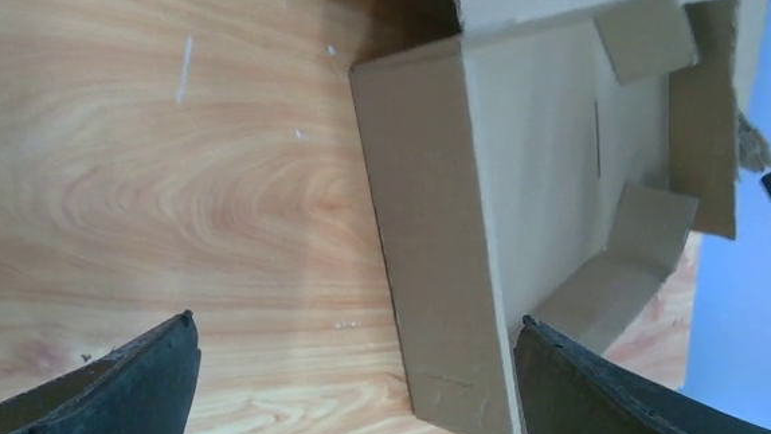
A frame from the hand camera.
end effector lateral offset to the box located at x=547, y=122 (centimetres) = right by 12.5
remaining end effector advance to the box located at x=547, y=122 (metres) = 0.238
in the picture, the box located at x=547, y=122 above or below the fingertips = above
